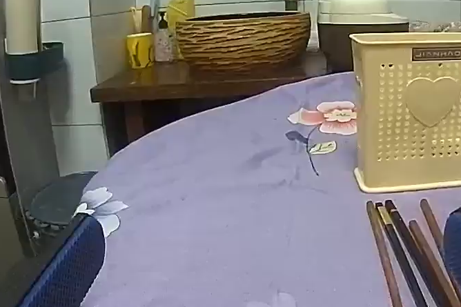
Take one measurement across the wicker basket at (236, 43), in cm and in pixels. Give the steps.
Actual size ~ 14.1 cm
Edges: (242, 13), (245, 69)
Apparent size = sqrt((245 - 242)**2 + (69 - 13)**2) = 56 px
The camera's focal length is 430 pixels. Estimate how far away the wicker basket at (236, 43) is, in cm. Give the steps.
Depth = focal length * actual size / apparent size = 430 * 14.1 / 56 = 108.3 cm
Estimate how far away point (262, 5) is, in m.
1.442
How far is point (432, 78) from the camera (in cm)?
38.3
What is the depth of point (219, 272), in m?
0.300
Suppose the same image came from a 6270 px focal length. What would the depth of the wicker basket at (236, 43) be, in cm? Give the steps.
Depth = focal length * actual size / apparent size = 6270 * 14.1 / 56 = 1578.7 cm
